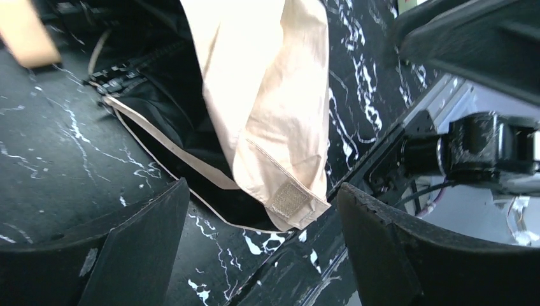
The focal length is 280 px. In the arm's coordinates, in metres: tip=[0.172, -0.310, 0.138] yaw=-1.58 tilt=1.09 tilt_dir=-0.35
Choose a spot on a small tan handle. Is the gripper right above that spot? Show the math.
Small tan handle: at (25, 36)
Going straight down, the gripper lands at: (240, 188)
Gap right in the picture ~ -0.119 m
Gap up in the picture ~ 0.093 m
Picture right, in the arm's axes = (cos(yaw), sin(yaw)) = (cos(-1.58), sin(-1.58)) = (-0.009, -1.000)
Picture up, in the arm's axes = (-sin(yaw), cos(yaw)) = (1.000, -0.009)
Move = gap right * picture right + gap up * picture up = -0.119 * (-0.009, -1.000) + 0.093 * (1.000, -0.009) = (0.094, 0.118) m
Target = tip + move = (0.172, -0.310) + (0.094, 0.118) = (0.266, -0.192) m
Length of the move = sqrt(0.094**2 + 0.118**2) = 0.151 m
Lined up (within 0.02 m)? 0.151 >= 0.02, so no
